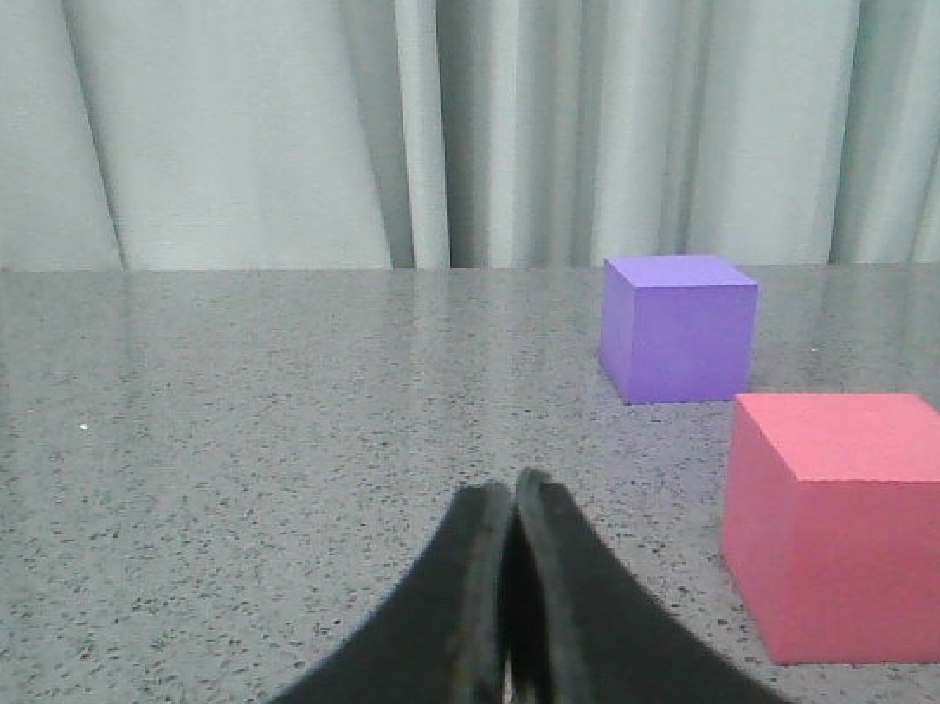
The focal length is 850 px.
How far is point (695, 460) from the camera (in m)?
0.358
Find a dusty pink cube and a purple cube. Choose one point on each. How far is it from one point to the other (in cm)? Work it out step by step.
Dusty pink cube: at (866, 516), depth ≈ 22.7 cm
Purple cube: at (677, 312), depth ≈ 39.9 cm
Difference across the image ≈ 6.3 cm
Depth difference = 39.9 - 22.7 = 17.2 cm
Straight-line distance = sqrt(difference across the image^2 + depth difference^2) = sqrt(6.3^2 + 17.2^2) = 18.3 cm
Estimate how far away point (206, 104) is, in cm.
60.5
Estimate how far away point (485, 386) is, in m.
0.433
